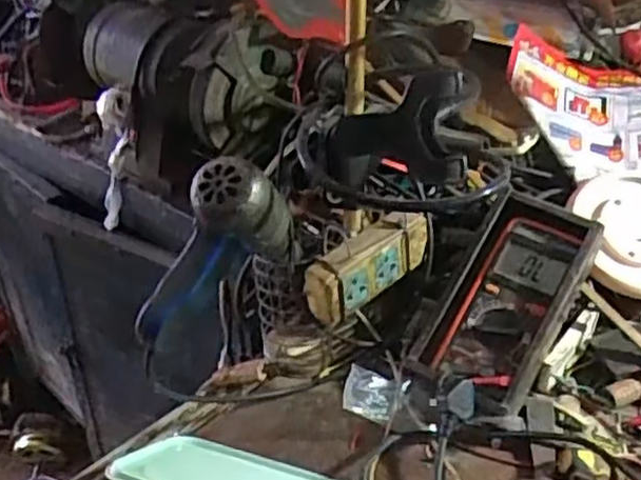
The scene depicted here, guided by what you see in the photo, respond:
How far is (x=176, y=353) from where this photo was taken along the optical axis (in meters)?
0.99

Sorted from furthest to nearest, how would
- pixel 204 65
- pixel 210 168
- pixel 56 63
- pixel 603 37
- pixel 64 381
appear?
pixel 64 381, pixel 56 63, pixel 603 37, pixel 204 65, pixel 210 168

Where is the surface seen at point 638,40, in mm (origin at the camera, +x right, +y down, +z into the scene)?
(377, -237, 878)

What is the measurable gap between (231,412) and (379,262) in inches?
7.35

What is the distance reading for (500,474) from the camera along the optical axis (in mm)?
621

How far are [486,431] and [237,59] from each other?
0.46 meters

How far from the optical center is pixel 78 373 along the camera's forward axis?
1278 mm

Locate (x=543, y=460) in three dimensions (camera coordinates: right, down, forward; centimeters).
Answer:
(18.9, 18.7, 62.1)

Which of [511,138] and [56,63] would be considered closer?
[511,138]

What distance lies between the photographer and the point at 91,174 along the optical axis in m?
1.06

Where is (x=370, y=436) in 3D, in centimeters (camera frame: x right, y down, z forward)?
(4.4, 17.4, 65.6)

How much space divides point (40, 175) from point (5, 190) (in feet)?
0.43

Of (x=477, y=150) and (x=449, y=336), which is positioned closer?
(x=477, y=150)

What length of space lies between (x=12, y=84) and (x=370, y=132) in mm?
984

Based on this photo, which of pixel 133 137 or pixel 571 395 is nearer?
pixel 571 395

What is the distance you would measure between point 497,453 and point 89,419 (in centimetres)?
87.8

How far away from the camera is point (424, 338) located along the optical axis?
67.1 cm

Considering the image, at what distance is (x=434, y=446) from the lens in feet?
2.09

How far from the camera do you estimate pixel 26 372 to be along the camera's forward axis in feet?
5.34

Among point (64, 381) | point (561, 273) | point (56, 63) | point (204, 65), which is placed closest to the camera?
point (561, 273)

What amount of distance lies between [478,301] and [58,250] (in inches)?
26.46

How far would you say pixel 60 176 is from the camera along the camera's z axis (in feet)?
3.70

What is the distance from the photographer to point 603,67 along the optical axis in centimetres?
89.7
